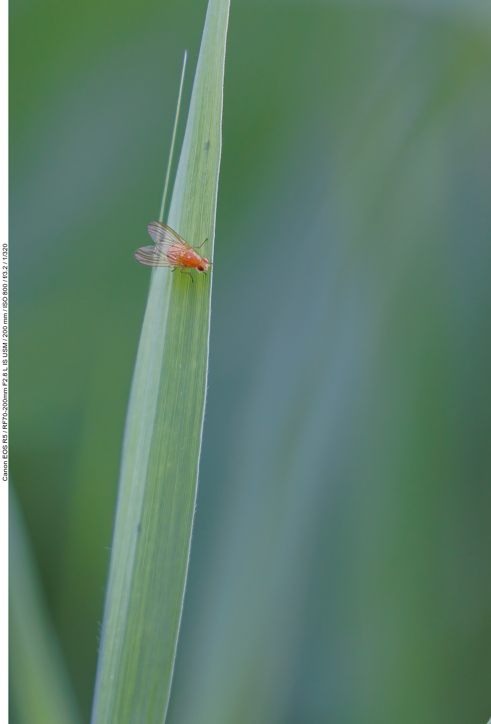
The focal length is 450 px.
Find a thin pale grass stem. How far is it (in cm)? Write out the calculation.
Pixel: (173, 140)
Edges: (160, 221), (186, 50)
Size in pixels = sqrt((186 - 160)^2 + (221 - 50)^2) = 173 px
Actual size: about 1.8 cm
Distance = focal length * actual size / size in pixels = 450 * 1.8 / 173 = 4.7 cm
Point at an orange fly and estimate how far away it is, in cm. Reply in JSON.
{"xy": [171, 251], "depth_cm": 4.8}
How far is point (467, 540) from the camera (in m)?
0.07
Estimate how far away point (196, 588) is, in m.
0.07
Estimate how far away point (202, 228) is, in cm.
4.3
